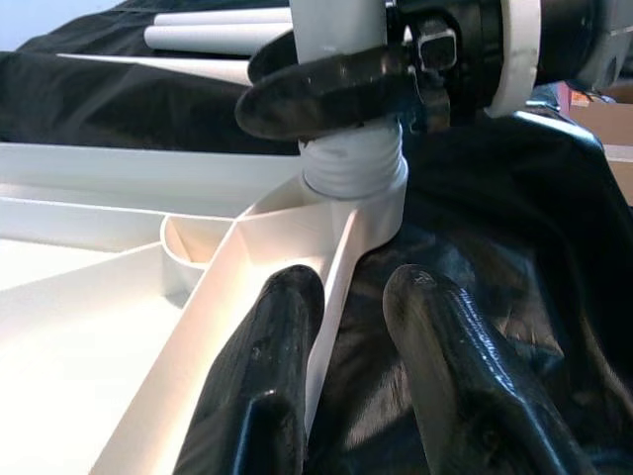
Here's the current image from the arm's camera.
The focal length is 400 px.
**Question:** Give the depth of the spot at <465, 210> relative to the camera.
[a] 7.3 cm
[b] 34.9 cm
[c] 20.8 cm
[d] 12.3 cm
**Answer:** c

**Question:** Straight-line distance, the spot at <297, 123> to the spot at <476, 208>?
[a] 10.7 cm
[b] 19.9 cm
**Answer:** a

**Question:** Estimate the camera's range to the spot at <476, 208>.
[a] 95.0 cm
[b] 44.3 cm
[c] 203.6 cm
[d] 20.7 cm
**Answer:** d

**Question:** What's the distance to the spot at <591, 413> from the camera position?
[a] 31.4 cm
[b] 13.8 cm
[c] 20.8 cm
**Answer:** b

**Question:** Is the spot at <339, 452> farther from the camera than the spot at <297, 123>, or is it the other way around?
[a] the spot at <339, 452>
[b] the spot at <297, 123>
**Answer:** b

**Question:** distance from camera to the spot at <69, 226>?
[a] 32.5 cm
[b] 48.8 cm
[c] 73.2 cm
[d] 21.7 cm
**Answer:** d

